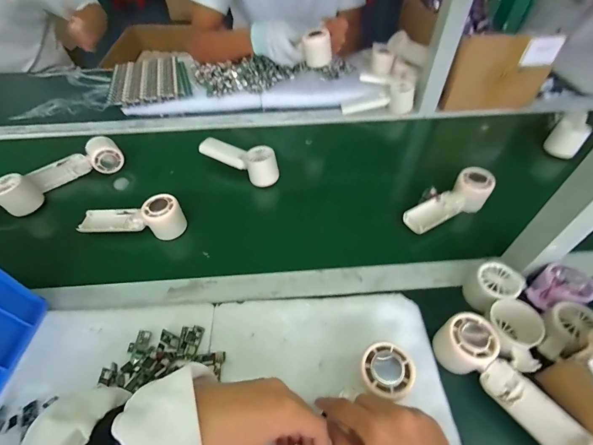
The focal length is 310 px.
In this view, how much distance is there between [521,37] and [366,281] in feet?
1.86

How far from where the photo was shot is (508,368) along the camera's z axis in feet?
1.15

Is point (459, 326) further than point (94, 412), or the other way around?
point (459, 326)

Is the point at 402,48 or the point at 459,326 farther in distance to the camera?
the point at 402,48

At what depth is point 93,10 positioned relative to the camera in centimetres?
107.2

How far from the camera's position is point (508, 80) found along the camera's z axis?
680 millimetres

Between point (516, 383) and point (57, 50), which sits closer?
point (516, 383)

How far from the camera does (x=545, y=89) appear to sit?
0.78 m

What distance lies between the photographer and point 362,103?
733mm

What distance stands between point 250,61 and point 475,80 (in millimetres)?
514

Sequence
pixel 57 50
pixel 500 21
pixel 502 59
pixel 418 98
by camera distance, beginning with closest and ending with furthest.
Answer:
pixel 502 59
pixel 418 98
pixel 500 21
pixel 57 50

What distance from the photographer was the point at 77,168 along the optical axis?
0.60 metres

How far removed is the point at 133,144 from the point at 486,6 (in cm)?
97.3

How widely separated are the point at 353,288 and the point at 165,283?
0.892 feet

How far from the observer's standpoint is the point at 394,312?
0.41m

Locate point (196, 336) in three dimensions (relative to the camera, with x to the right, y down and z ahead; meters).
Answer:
(-0.123, 0.139, 0.383)

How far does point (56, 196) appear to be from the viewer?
0.59 metres

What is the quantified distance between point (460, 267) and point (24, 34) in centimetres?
145.1

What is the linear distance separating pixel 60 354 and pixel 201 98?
23.11 inches

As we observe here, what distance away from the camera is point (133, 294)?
0.45 metres

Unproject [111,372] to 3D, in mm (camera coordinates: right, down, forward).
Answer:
(-206, 167, 348)

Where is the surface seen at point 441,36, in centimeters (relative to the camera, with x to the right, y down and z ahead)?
(27.9, -35.7, 60.2)

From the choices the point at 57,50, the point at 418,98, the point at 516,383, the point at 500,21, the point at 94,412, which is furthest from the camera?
the point at 57,50
